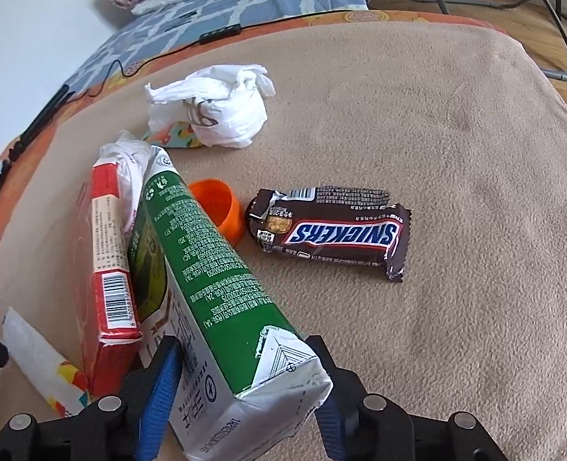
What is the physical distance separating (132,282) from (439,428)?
139 millimetres

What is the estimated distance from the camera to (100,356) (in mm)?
111

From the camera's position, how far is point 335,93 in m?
0.233

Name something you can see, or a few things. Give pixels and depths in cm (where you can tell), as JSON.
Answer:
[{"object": "red box", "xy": [111, 280], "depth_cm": 12.7}, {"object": "beige blanket", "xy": [479, 239], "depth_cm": 14.6}, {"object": "orange cap", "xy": [216, 209]}, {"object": "knotted white bag", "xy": [221, 112], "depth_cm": 18.9}]

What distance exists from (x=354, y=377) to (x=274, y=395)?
0.025 metres

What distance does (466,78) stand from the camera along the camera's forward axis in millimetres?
213

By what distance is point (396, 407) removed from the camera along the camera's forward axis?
0.072 meters

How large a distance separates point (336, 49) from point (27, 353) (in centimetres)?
38.9

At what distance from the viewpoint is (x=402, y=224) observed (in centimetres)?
15.4

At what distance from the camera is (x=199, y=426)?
0.089m

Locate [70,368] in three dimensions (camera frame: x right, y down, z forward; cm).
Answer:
(-14.5, 9.3, 16.4)

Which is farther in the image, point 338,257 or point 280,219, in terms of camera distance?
point 280,219

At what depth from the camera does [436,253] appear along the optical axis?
14.9cm

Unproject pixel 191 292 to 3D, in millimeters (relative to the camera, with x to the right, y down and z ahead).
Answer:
(-30, 20, 98)

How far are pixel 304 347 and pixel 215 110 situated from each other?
157 millimetres

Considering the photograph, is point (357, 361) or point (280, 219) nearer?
point (357, 361)

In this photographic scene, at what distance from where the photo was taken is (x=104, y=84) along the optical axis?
0.466m
